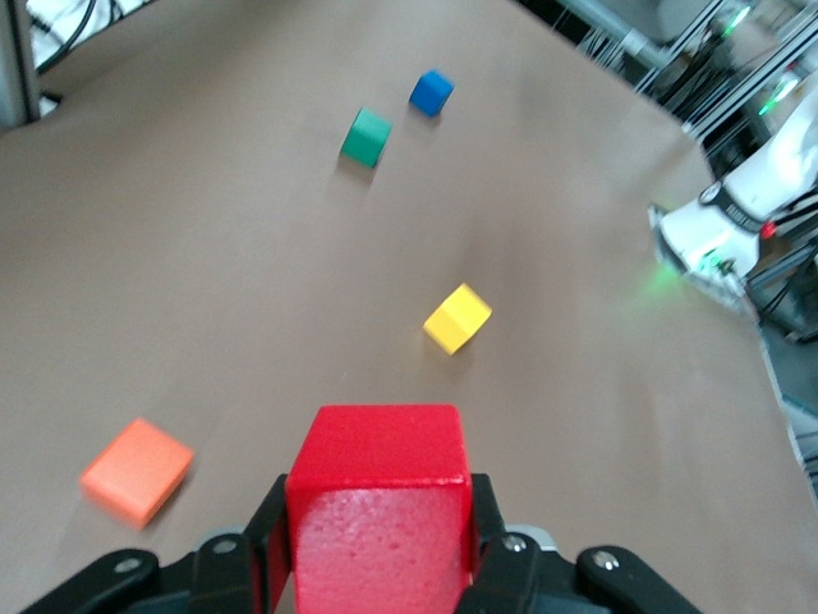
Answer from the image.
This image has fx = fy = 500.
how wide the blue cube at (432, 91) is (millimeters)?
Somewhere near 57mm.

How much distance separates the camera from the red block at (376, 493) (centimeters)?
The camera is 13.0cm from the red block at (376, 493).

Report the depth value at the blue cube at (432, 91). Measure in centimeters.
81.1cm or so.

